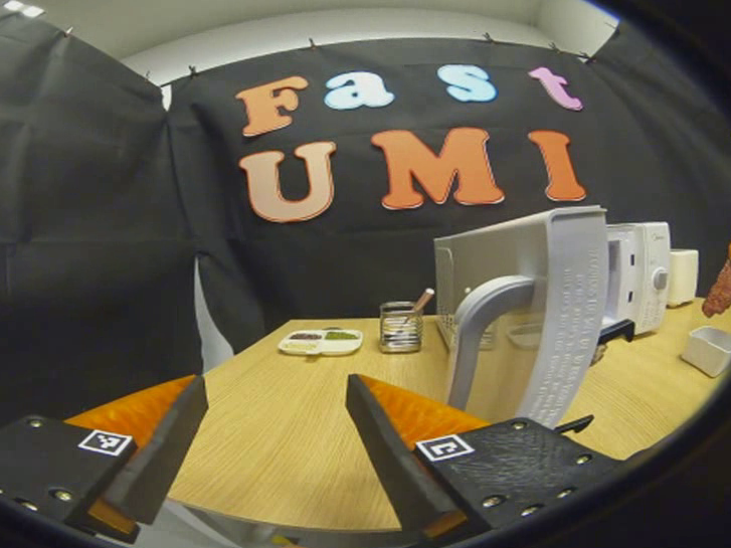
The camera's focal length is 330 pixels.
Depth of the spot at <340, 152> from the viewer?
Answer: 994 mm.
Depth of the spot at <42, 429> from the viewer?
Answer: 47 mm.
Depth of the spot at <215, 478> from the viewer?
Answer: 218 mm.
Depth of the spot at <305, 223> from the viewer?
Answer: 1006 mm.
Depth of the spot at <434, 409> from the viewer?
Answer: 119 mm.
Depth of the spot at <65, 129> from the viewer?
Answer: 502 mm.
